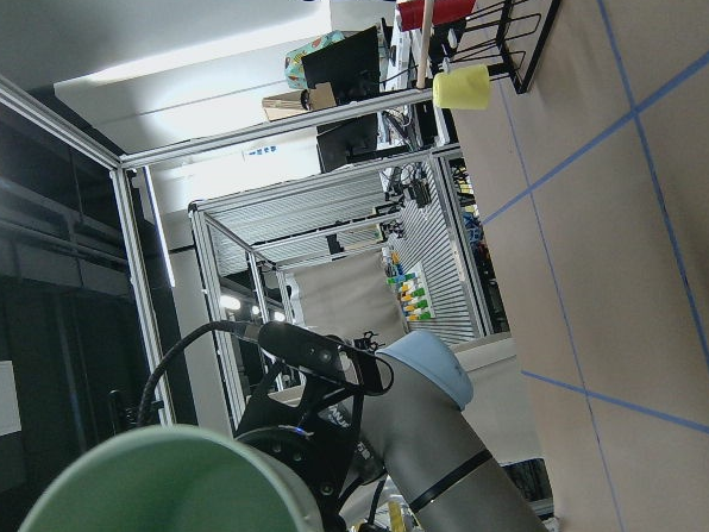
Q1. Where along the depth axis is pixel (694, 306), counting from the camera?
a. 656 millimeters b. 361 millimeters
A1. a

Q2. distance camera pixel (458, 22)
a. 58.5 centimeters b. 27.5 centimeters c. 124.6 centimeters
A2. c

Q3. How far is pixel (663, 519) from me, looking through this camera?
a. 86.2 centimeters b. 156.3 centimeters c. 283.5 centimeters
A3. a

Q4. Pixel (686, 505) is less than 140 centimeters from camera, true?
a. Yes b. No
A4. a

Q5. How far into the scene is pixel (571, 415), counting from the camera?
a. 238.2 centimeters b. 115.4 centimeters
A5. b

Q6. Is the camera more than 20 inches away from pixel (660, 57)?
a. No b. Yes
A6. b

